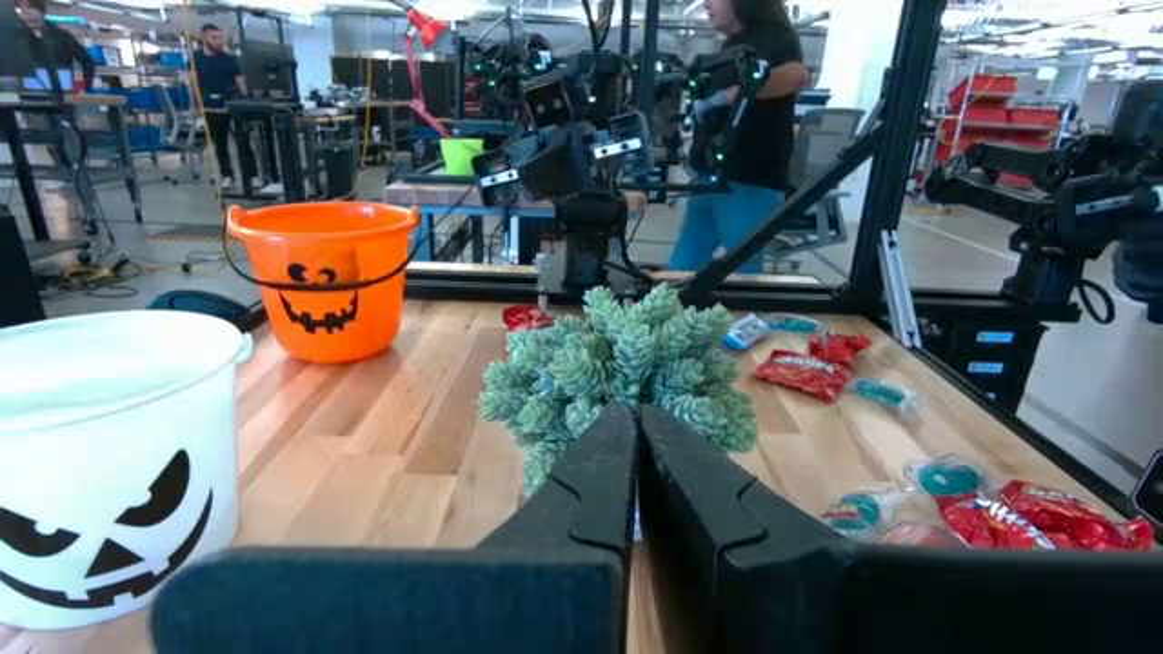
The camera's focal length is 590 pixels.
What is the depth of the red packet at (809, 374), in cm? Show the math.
True size ≈ 7.7 cm
Edges: (767, 360), (844, 386)
Apparent size = sqrt((844 - 767)^2 + (386 - 360)^2) = 81 px
Distance = focal length * true size / apparent size = 590 * 7.7 / 81 = 56.1 cm
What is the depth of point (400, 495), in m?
0.388
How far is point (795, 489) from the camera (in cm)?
41.0
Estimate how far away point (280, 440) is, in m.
0.444
